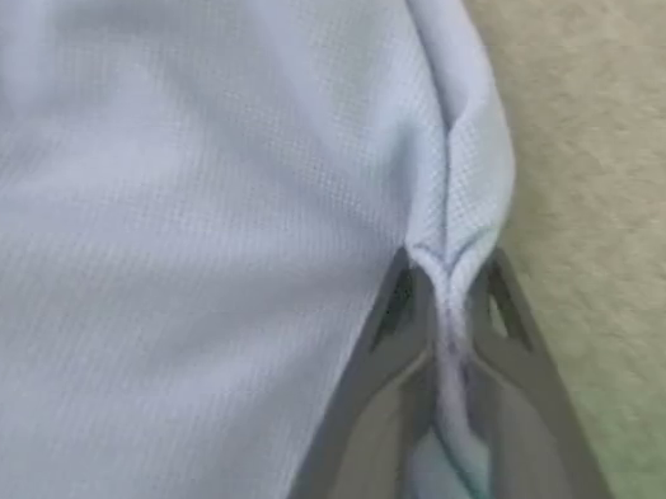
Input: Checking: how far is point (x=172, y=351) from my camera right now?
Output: ~10.3 cm
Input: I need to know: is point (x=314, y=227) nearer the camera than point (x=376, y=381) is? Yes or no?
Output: no
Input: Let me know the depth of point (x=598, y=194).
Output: ~10.5 cm
